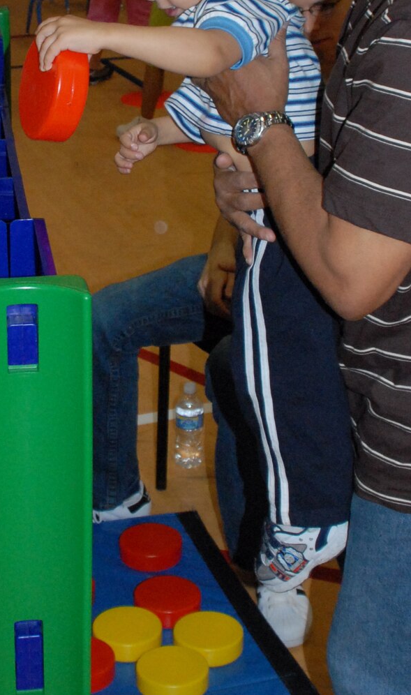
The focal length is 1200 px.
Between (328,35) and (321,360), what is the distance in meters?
1.04

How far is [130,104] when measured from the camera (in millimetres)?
6113

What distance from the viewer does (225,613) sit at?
2.42 metres

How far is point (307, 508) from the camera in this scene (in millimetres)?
2123

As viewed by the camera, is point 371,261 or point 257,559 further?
point 257,559

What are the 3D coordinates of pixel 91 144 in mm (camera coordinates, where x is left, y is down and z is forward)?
(524, -932, 5604)

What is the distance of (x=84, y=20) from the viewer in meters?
1.47

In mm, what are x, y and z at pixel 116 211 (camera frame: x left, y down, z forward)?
(344, -526, 4713)

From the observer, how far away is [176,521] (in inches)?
108

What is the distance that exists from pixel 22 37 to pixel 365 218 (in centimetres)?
623

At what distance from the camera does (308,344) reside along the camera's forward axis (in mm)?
1995

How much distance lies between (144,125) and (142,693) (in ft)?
3.38

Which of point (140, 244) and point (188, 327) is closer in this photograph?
point (188, 327)

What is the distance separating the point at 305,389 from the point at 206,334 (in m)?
0.67

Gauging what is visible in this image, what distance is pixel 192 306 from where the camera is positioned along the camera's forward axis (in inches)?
103

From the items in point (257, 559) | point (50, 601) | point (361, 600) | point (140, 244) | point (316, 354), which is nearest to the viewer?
point (50, 601)

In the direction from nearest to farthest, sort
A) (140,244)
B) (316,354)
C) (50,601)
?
(50,601) → (316,354) → (140,244)

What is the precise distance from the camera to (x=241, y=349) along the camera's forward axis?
206cm

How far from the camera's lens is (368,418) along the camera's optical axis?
150 cm

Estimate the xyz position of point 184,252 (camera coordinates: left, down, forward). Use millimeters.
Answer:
(74, -338, 4309)

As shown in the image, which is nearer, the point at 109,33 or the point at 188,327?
the point at 109,33

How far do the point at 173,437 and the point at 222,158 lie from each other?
1.35 metres

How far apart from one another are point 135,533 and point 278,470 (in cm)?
63
